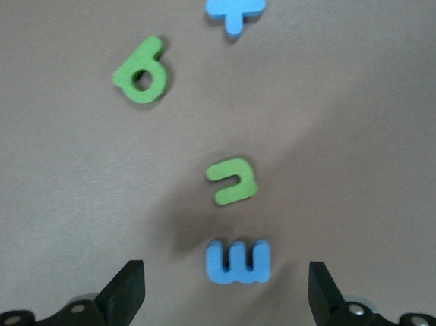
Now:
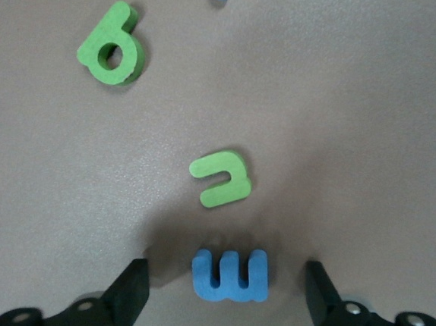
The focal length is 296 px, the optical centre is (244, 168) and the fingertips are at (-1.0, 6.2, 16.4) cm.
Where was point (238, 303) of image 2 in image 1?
[244, 284]
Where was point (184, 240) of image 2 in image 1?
[199, 232]
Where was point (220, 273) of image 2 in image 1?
[229, 260]
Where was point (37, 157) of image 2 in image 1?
[68, 163]
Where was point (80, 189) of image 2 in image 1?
[106, 190]
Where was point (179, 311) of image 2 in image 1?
[192, 294]
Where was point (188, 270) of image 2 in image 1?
[201, 258]
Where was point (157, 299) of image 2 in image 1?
[173, 283]
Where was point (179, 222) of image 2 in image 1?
[194, 217]
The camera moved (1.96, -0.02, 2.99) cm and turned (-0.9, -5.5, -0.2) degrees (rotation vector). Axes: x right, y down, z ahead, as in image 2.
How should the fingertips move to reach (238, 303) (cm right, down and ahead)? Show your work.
Same point in image 1: (244, 284)
Lens distortion: small
Corrected for the turn = (244, 284) rotated by (0.9, 5.5, 0.2) degrees = (272, 279)
Shift in x = 272 − 238 = 34 px
Pixels from centre = 272 − 244 = 28 px
Depth = (focal length × move right − pixels from centre × move ahead) ÷ shift = (296 × 1.96 − 28 × 2.99) ÷ 34 = (580.16 − 83.72) ÷ 34 = 496.44 ÷ 34 = 14.6 cm
Right of the camera = (x − centre x) × depth ÷ focal length = (238 − 244) × 14.6 ÷ 296 = -0.3 cm
Down from the camera = (y − centre y) × depth ÷ focal length = (303 − 168) × 14.6 ÷ 296 = 6.7 cm
From the fingertips = (right, down, depth) − fingertips = (-0.3, 6.7, 14.6) − (-1.0, 6.2, 16.4) = (0.7, 0.5, -1.8) cm
Between the fingers? yes
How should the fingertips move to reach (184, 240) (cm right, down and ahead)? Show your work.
Same point in image 1: (199, 232)
Lens distortion: small
Corrected for the turn = (199, 232) rotated by (0.9, 5.5, 0.2) degrees = (228, 226)
Shift in x = 228 − 184 = 44 px
Pixels from centre = 228 − 244 = -16 px
Depth = (focal length × move right − pixels from centre × move ahead) ÷ shift = (296 × 1.96 − (-16) × 2.99) ÷ 44 = (580.16 − (-47.84)) ÷ 44 = 628 ÷ 44 = 14.3 cm
Right of the camera = (x − centre x) × depth ÷ focal length = (184 − 244) × 14.3 ÷ 296 = -2.9 cm
Down from the camera = (y − centre y) × depth ÷ focal length = (240 − 168) × 14.3 ÷ 296 = 3.5 cm
From the fingertips = (right, down, depth) − fingertips = (-2.9, 3.5, 14.3) − (-1.0, 6.2, 16.4) = (-1.9, -2.7, -2.1) cm
Between the fingers? no
